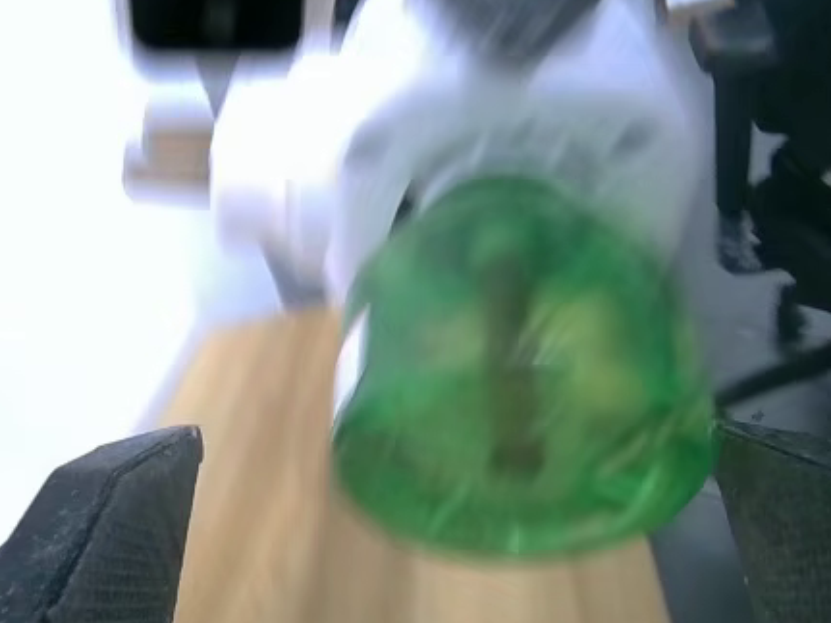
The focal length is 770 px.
> I'd like to know the width of the green bottle @ column 479, row 454.
I'd put it at 0.046 metres.
> Give me the range from the camera to the green bottle @ column 479, row 454.
About 0.097 metres.
